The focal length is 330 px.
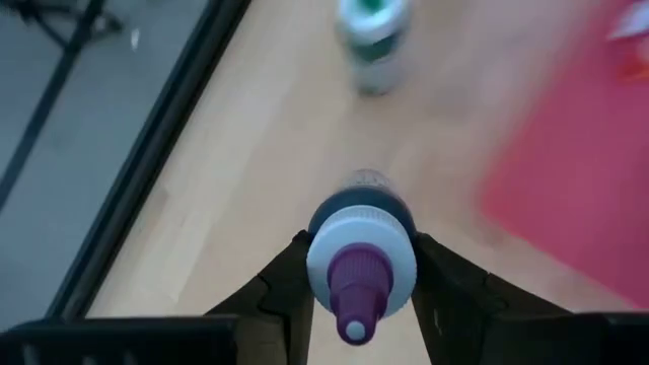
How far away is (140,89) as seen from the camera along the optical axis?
1141 mm

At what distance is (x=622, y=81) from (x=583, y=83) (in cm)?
2.2

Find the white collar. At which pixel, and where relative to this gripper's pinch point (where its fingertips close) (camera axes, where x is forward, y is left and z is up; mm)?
[320, 272], offset (-26, 12, -3)

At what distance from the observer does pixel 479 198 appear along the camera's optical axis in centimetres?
22.4

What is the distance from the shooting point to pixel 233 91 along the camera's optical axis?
256 millimetres

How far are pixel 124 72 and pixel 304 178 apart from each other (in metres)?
1.222

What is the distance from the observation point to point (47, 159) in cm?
120.1

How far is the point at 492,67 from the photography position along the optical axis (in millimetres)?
226

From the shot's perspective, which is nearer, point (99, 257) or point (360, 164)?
point (360, 164)

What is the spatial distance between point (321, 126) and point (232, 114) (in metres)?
0.072

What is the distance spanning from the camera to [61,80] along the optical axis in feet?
3.960

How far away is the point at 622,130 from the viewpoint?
0.693 feet

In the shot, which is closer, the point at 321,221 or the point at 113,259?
the point at 321,221

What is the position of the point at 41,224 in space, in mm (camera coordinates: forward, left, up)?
(1191, 1050, -139)

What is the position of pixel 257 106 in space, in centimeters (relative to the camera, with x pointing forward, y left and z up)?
(25.3, 5.4, 6.1)

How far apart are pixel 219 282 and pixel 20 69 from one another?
155.5cm

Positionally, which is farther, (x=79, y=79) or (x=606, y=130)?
(x=79, y=79)

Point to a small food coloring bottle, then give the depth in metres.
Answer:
(362,253), 0.078 metres

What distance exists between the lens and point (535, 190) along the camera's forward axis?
0.218 meters
